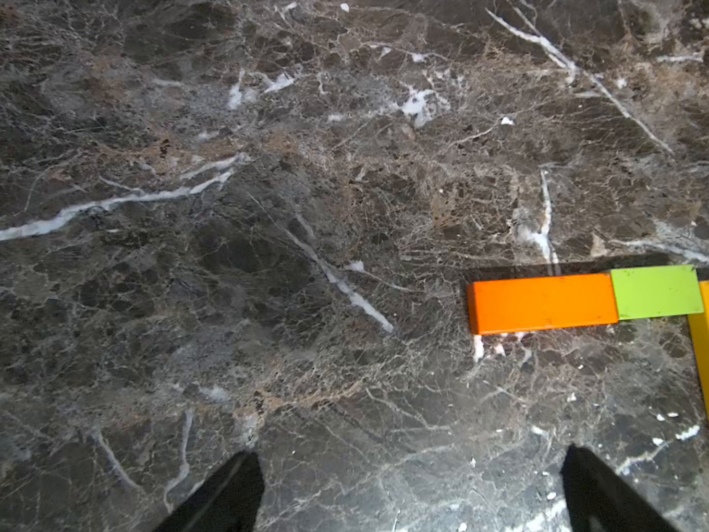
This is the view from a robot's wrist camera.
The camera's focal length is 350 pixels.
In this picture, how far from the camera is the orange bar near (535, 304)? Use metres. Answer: 0.207m
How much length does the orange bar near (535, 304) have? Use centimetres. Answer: 9.1cm
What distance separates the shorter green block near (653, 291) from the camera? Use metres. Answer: 0.219m
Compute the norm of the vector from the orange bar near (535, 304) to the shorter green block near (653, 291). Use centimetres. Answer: 7.9cm
